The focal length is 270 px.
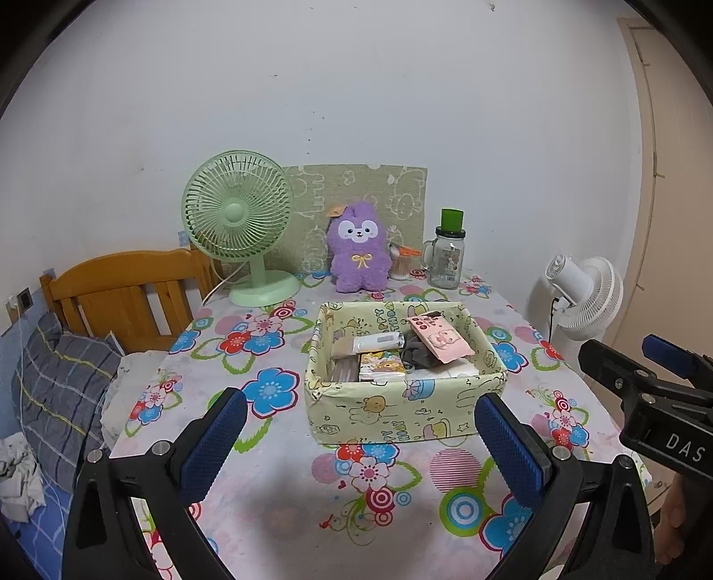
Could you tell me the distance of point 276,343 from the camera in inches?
17.43

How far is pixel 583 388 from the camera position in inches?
12.50

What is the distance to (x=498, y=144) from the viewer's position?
0.592m

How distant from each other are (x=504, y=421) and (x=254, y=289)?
57.6cm

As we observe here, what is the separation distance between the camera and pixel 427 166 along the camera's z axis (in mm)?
618

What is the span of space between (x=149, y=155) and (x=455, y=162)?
84.1 centimetres

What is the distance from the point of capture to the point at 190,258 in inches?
24.45

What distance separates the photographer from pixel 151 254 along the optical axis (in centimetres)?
60.0

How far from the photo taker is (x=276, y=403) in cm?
32.8

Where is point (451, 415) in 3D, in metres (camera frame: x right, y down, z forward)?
(0.092, 0.103, 0.250)

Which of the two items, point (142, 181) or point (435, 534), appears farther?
point (142, 181)

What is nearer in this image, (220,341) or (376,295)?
(220,341)

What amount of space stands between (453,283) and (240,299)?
0.487 metres

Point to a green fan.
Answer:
[240, 224]

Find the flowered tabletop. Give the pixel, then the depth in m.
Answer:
(275,486), 0.226 m

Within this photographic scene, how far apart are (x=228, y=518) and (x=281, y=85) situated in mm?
804

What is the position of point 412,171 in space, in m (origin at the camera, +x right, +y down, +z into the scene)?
(0.135, -0.356, 0.622)

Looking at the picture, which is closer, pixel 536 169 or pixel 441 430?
pixel 441 430

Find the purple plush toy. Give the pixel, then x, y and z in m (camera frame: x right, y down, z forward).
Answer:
[357, 248], at (-0.004, -0.139, 0.588)

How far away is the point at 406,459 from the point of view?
0.257 metres

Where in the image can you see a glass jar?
(448, 261)
